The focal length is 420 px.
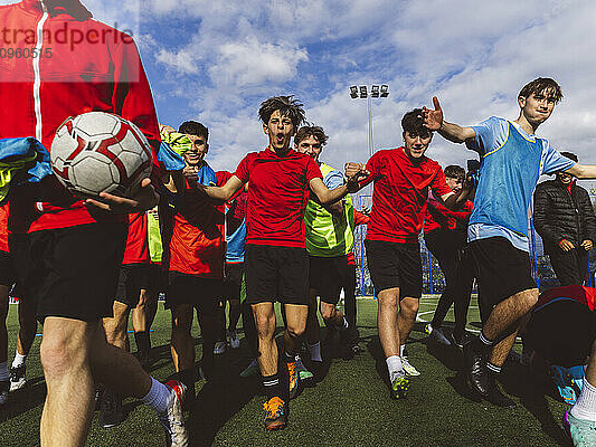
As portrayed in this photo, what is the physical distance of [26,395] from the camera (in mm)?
3496

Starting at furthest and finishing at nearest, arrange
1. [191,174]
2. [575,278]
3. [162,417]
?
1. [575,278]
2. [191,174]
3. [162,417]

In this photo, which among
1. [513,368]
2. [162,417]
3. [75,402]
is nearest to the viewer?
[75,402]

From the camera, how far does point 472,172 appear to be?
3454 millimetres

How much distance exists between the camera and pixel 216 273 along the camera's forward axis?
11.9ft

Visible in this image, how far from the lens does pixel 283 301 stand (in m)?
3.33

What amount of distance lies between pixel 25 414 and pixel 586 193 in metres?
6.84

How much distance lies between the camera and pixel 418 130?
4121 millimetres

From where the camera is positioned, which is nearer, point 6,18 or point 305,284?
point 6,18

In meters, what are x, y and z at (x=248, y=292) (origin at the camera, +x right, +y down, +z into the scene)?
(-0.38, 0.53, 3.23)

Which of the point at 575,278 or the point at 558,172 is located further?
the point at 575,278

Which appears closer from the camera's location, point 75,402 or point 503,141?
point 75,402

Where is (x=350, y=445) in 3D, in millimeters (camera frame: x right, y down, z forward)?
(303, 1279, 2401)

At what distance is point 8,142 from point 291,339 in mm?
2550

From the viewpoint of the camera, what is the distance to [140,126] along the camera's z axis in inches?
77.0

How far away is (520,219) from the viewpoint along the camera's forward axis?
3.11m

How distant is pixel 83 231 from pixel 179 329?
1.77 m

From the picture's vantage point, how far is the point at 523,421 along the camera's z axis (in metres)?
2.72

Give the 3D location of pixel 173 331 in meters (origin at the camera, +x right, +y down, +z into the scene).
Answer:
(-0.96, 0.84, 3.26)

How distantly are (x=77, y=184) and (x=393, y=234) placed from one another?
2985 mm

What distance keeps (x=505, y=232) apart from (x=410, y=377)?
1647 mm

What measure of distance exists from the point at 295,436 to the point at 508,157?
2.52 meters

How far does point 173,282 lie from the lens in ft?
11.4
